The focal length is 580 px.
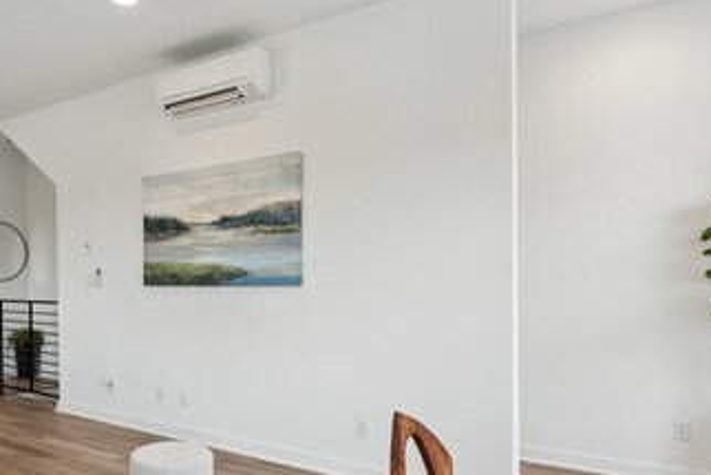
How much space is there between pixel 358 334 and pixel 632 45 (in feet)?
8.08

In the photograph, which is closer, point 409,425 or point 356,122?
point 409,425

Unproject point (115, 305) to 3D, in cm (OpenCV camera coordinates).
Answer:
(-209, 59, 469)

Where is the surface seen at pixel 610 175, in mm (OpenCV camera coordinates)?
(1534, -357, 4168)

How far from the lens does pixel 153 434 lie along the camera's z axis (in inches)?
170

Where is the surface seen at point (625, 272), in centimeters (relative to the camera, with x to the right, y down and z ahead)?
(161, 25, 407)

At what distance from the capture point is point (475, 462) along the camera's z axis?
3.36 meters

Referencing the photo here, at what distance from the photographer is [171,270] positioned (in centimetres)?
436

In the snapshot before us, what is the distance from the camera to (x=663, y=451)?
12.8 ft

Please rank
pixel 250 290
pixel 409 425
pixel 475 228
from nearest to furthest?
1. pixel 409 425
2. pixel 475 228
3. pixel 250 290

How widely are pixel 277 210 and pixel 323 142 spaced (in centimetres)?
55

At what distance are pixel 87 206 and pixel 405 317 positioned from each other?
122 inches

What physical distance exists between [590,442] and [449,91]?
95.7 inches

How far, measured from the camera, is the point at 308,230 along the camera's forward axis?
3.90 m

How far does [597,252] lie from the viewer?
415 centimetres

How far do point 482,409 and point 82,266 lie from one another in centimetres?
359

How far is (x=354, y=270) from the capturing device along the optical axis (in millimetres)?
3742

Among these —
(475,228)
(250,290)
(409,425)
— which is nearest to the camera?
(409,425)

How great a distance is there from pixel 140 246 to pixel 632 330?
11.6ft

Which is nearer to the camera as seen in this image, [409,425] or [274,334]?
[409,425]

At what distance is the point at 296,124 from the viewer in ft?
13.0

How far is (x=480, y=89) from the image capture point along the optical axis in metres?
3.50
